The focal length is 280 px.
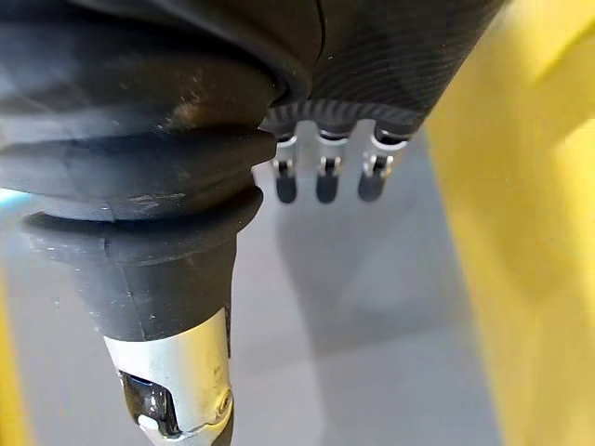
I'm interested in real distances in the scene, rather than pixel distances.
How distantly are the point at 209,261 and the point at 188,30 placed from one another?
0.138 ft

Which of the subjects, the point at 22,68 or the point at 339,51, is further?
the point at 339,51

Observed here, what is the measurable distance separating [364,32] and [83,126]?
5.3 centimetres

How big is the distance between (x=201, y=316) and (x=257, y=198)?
0.032 metres

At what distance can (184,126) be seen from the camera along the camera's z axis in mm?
45

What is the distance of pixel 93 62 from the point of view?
3.6 centimetres

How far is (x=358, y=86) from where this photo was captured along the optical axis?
2.74 inches

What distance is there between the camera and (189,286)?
6.2cm

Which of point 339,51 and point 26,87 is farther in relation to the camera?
point 339,51

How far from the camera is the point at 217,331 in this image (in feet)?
0.239

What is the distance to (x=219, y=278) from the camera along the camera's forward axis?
0.067m

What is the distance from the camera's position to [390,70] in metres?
0.065

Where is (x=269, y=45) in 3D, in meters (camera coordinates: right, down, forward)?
(-0.004, -0.031, 0.046)

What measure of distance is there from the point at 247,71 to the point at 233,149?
0.014 m

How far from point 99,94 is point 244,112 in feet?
0.076

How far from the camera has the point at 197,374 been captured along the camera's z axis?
0.074 m

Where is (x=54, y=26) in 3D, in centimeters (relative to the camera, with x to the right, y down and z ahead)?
(-3.0, -2.6, 3.5)

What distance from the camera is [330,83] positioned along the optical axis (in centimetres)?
6.8

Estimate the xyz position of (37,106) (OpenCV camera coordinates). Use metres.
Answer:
(-0.035, -0.018, 0.038)
